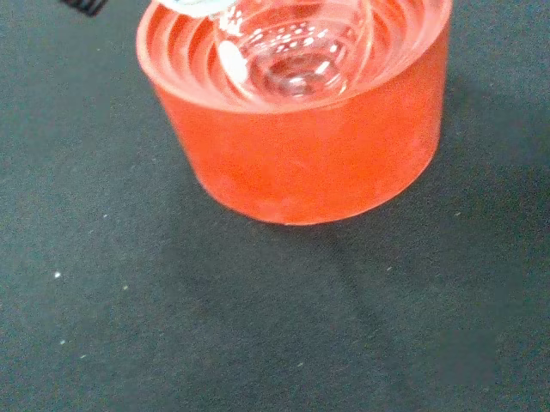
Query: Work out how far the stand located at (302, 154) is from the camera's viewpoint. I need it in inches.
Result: 5.7
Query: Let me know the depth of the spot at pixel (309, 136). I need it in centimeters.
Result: 13.9
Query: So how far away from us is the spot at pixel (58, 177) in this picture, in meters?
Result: 0.204
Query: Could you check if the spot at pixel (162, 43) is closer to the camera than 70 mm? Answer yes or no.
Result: no
